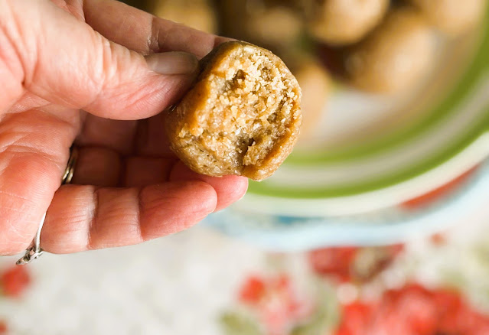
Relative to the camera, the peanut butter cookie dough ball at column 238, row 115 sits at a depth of 17.8 cm.
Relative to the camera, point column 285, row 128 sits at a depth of 18.1 cm.
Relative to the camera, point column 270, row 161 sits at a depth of 18.0 cm.
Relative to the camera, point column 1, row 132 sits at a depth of 19.2 cm.
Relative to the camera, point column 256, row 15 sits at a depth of 25.3 cm.
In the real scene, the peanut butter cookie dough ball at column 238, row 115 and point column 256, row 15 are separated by 8.6 cm, point to point.
